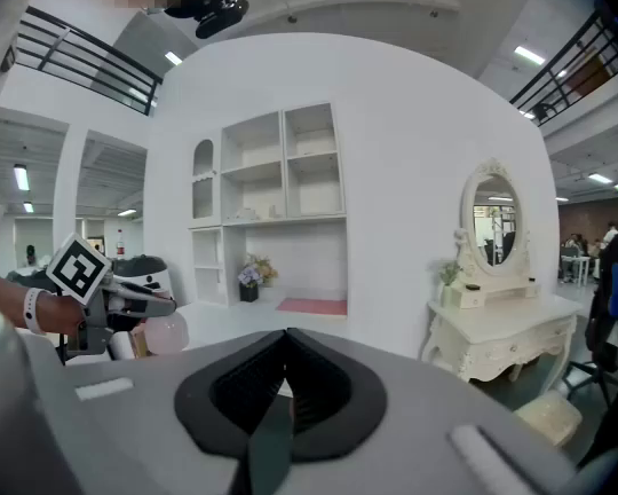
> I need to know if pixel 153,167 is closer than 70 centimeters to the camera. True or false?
false
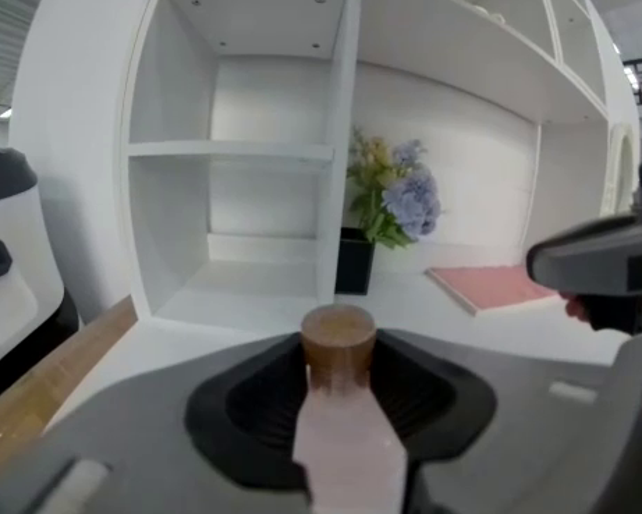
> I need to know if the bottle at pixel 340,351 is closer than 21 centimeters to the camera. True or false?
true
